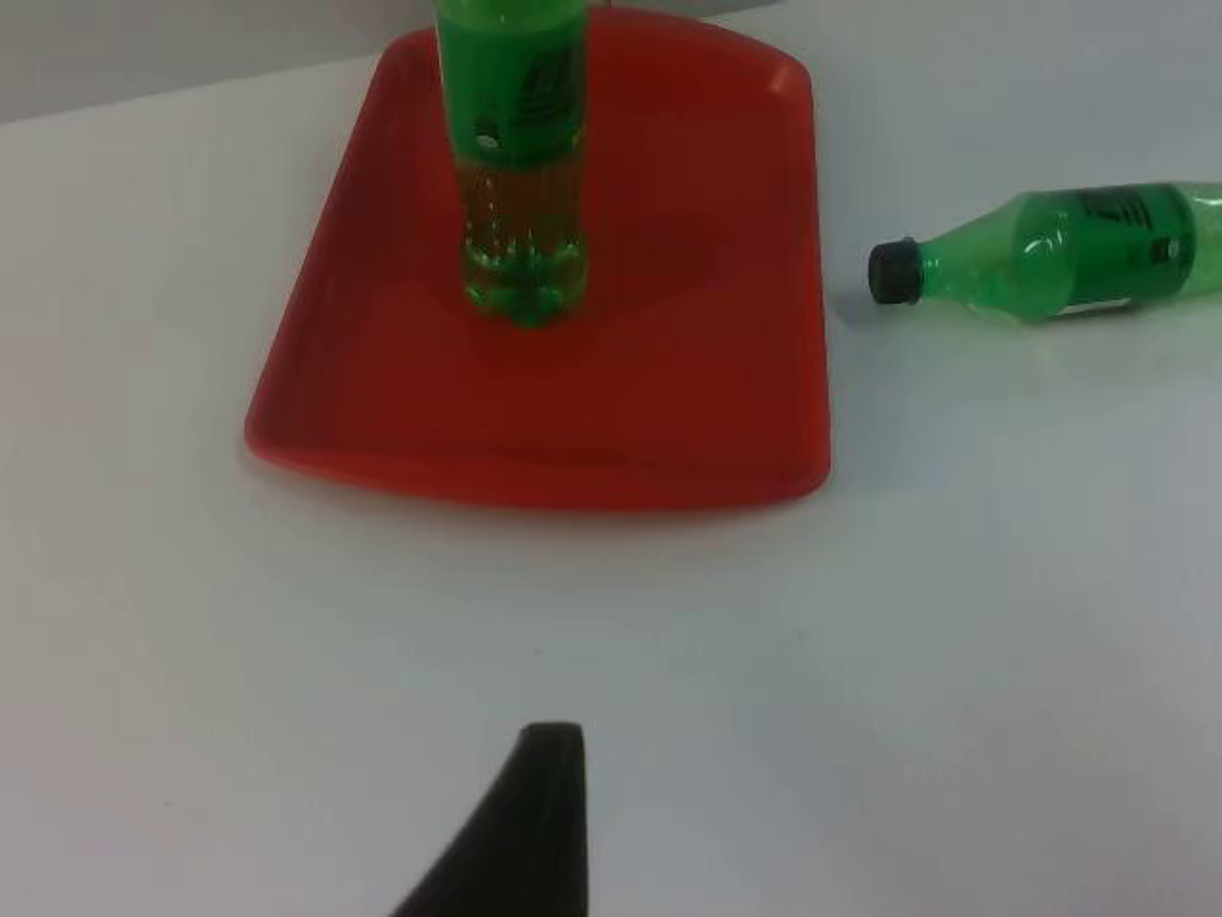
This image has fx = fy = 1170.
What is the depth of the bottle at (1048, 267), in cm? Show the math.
True size ≈ 5.7 cm
Edges: (1042, 194), (1052, 316)
Size in the image = √((1052 − 1042)² + (316 − 194)²) = 122 px
Distance = focal length × true size ÷ size in the image = 1170 × 5.7 ÷ 122 = 54.7 cm
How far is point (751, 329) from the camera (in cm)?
57.1
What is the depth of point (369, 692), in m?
0.441
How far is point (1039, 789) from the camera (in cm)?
42.3
